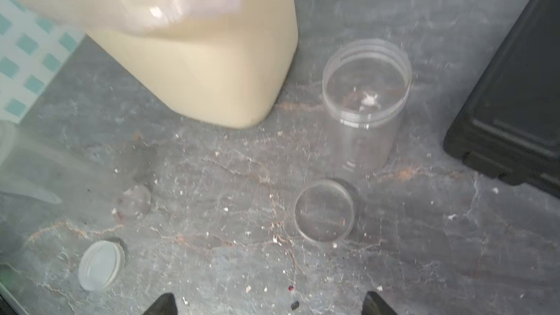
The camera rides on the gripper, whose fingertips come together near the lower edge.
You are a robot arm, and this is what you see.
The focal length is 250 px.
The horizontal offset in the image from the tool tip to the lid at x=103, y=258 is 213 mm to the left.
